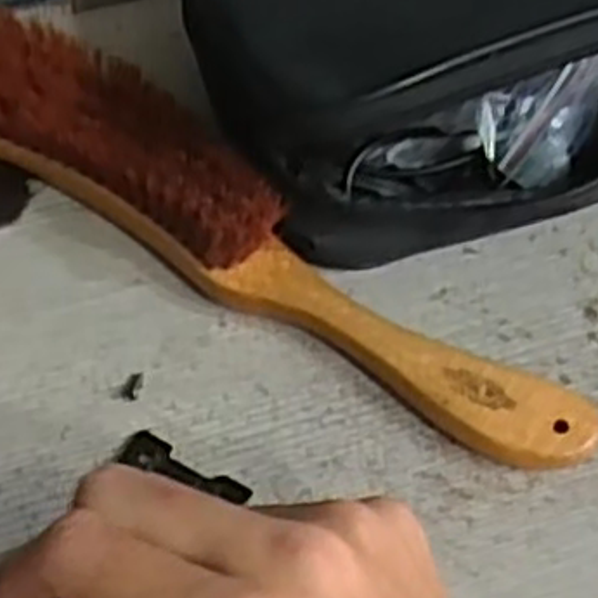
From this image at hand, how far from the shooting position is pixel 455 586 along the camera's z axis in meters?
0.328

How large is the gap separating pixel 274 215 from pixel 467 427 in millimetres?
88

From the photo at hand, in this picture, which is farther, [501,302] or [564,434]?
[501,302]

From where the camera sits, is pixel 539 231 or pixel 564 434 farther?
pixel 539 231

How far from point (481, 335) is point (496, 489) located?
0.180 ft

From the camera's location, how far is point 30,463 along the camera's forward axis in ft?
1.136

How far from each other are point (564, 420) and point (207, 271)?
12.2cm

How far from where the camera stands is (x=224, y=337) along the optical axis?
0.371 meters

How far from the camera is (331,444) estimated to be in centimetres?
35.2

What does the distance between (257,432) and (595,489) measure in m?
0.105

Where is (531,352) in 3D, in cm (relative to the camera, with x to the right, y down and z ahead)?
(7.6, 1.8, 37.1)

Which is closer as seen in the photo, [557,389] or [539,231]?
[557,389]

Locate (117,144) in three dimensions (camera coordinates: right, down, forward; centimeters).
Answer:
(-5.8, -4.9, 36.3)

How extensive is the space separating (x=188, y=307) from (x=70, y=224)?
5.3cm

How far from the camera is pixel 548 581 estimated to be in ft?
1.074

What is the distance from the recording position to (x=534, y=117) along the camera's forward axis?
37.3 centimetres

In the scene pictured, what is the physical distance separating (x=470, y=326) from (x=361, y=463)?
0.204 ft

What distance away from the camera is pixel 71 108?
0.375 metres

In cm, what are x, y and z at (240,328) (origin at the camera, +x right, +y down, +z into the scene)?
(-1.9, 1.0, 37.3)

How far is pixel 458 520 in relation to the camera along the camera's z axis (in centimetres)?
33.9

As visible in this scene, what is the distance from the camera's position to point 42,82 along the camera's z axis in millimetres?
380
